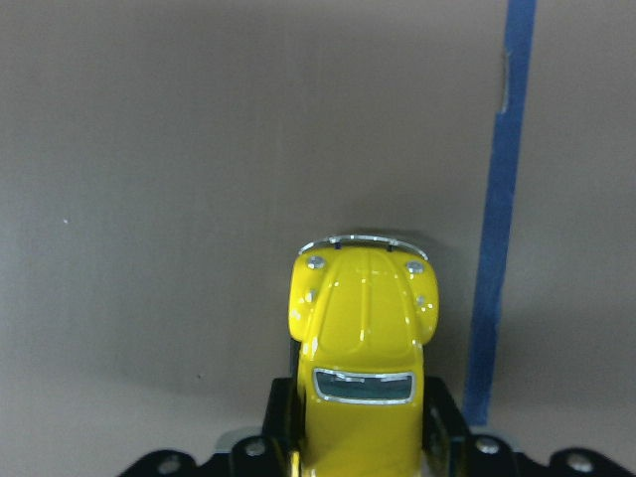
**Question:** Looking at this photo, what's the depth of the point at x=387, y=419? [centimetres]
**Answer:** 13.1 centimetres

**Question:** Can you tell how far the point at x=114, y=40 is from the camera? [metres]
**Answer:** 0.165 metres

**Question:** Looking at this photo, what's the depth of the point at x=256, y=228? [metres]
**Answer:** 0.171 metres

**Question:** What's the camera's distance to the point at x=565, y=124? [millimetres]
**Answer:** 170 millimetres

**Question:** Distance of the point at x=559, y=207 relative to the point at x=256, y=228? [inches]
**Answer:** 4.5 inches

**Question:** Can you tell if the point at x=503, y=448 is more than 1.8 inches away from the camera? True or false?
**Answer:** true

